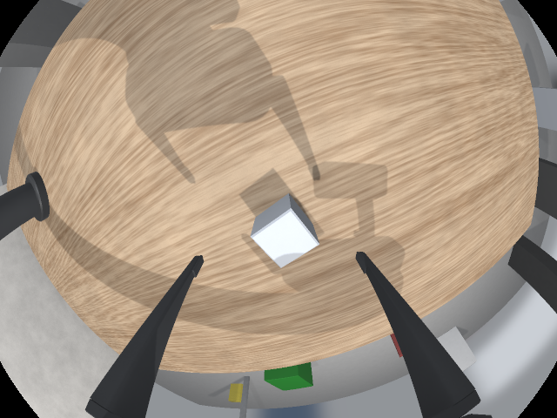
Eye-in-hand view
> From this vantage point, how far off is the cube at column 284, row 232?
13.9 cm.
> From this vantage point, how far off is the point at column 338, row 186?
16.4 cm.
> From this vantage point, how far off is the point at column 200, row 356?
28.6 cm.
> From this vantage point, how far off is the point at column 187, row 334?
25.5 cm.
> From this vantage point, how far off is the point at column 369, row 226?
17.9 cm.
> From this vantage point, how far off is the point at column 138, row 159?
15.4 cm.
